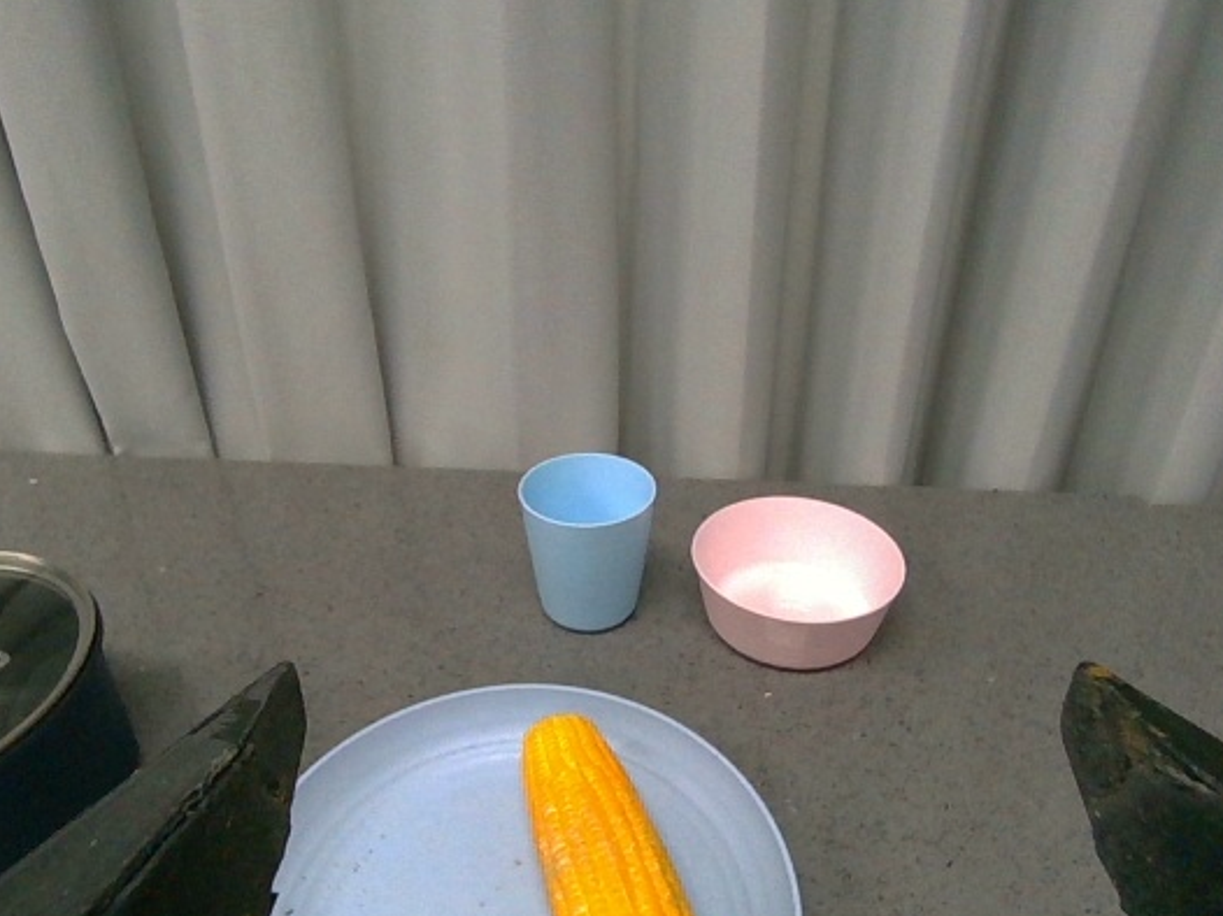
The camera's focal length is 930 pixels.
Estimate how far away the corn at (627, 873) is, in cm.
35.4
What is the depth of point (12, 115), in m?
0.57
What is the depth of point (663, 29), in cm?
56.9
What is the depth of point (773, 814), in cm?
43.0
